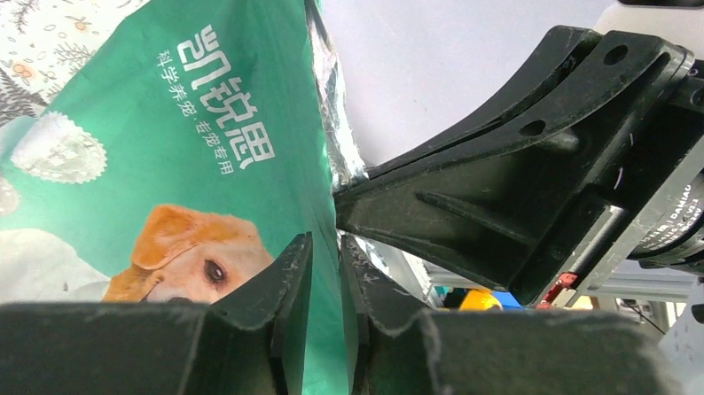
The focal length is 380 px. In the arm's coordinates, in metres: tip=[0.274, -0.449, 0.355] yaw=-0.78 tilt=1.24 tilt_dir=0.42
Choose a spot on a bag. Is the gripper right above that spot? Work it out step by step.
Bag: at (146, 191)
Going straight down, the gripper lands at: (242, 247)
Error right in the image ≈ -0.035 m
Error up in the image ≈ 0.026 m
Image right, in the arm's axes = (cos(yaw), sin(yaw)) = (cos(-0.78), sin(-0.78)) = (0.711, -0.703)
Image up, in the arm's axes = (-sin(yaw), cos(yaw)) = (0.703, 0.711)
Move = error right × image right + error up × image up = -0.035 × (0.711, -0.703) + 0.026 × (0.703, 0.711) = (-0.007, 0.043) m
Goal = tip + move = (0.274, -0.449) + (-0.007, 0.043) = (0.267, -0.406) m
Distance to move = √((-0.007)² + 0.043²) = 0.044 m
Lined up (within 0.02 m)? 0.044 ≥ 0.02, so no
